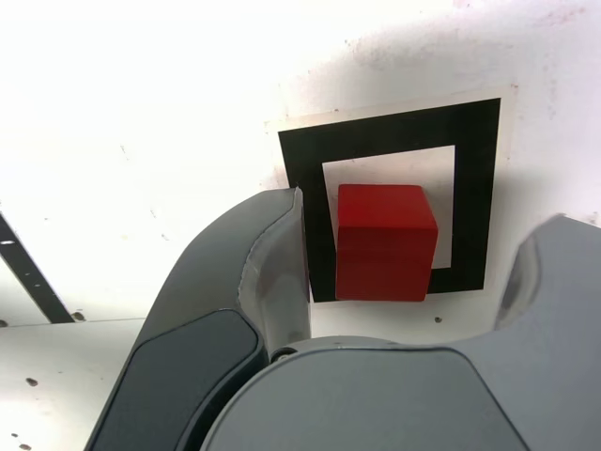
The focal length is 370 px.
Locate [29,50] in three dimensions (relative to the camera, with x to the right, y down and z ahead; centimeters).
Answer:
(-11.9, -7.8, 16.2)

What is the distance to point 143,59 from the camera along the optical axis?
0.523 feet

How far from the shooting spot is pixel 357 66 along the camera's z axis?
153 mm

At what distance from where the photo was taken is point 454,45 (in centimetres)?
14.5

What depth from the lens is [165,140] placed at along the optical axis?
0.18 metres

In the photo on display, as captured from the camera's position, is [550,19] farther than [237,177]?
No

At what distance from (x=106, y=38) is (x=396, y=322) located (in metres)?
0.21

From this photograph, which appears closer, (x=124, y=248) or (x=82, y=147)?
(x=82, y=147)

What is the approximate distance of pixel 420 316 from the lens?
0.726 feet

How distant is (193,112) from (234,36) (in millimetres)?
39

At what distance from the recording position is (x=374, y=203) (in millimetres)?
161

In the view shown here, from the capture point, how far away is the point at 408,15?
142 mm

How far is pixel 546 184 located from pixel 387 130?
0.264 feet

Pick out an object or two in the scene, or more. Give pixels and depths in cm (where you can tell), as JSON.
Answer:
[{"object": "thin black strip", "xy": [23, 268], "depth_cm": 23.2}, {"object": "red cube", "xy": [385, 242]}]

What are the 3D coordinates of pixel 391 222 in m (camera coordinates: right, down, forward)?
(0.037, -0.001, 0.146)

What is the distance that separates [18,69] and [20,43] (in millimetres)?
12

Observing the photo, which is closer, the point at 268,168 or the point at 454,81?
the point at 454,81

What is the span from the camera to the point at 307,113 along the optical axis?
16.5 centimetres
